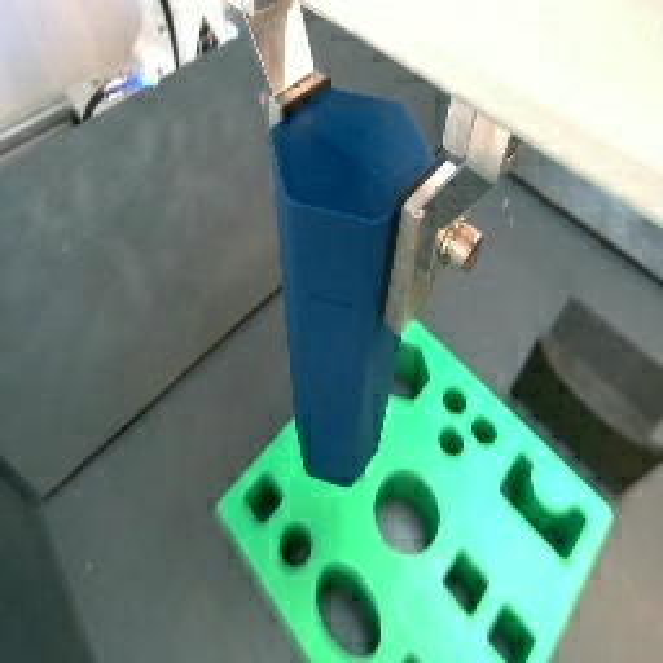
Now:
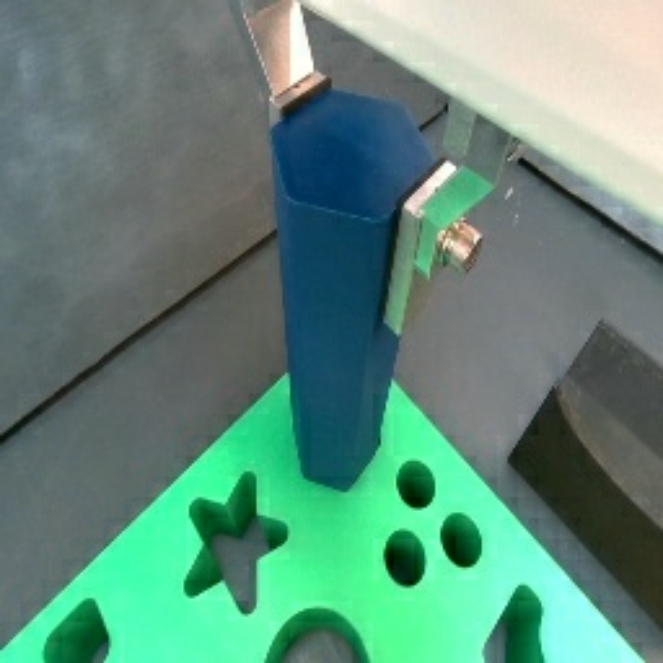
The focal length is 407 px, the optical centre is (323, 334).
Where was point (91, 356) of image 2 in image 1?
[218, 336]
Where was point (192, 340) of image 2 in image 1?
[285, 322]
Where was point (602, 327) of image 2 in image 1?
[571, 300]
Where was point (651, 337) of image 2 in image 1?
[606, 306]
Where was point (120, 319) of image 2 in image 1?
[235, 309]
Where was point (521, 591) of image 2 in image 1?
[521, 456]
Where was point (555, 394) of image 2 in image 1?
[540, 344]
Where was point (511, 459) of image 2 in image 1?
[513, 391]
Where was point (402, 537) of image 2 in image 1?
[449, 434]
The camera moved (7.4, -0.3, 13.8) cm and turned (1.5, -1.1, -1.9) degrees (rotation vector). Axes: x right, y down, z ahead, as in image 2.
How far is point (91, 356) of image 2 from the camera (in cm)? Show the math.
Match in image 1: (218, 336)
Lens distortion: small
Without the rotation = (218, 336) rotated by (-1.5, 1.1, 1.9) degrees = (226, 343)
Parallax in x = 226 - 91 = 135 px
Pixels from centre = 226 - 323 = -97 px
Depth = (focal length · move right - pixels from centre · move ahead) / parallax = (407 · 7.4 - (-97) · 13.8) / 135 = (3011.8 - (-1338.6)) / 135 = 4350.4 / 135 = 32.2 cm
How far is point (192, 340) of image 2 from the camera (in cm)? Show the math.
Match in image 1: (285, 322)
Lens distortion: small
Without the rotation = (285, 322) rotated by (-1.5, 1.1, 1.9) degrees = (293, 332)
Parallax in x = 293 - 192 = 101 px
Pixels from centre = 293 - 323 = -30 px
Depth = (focal length · move right - pixels from centre · move ahead) / parallax = (407 · 7.4 - (-30) · 13.8) / 101 = (3011.8 - (-414)) / 101 = 3425.8 / 101 = 33.9 cm
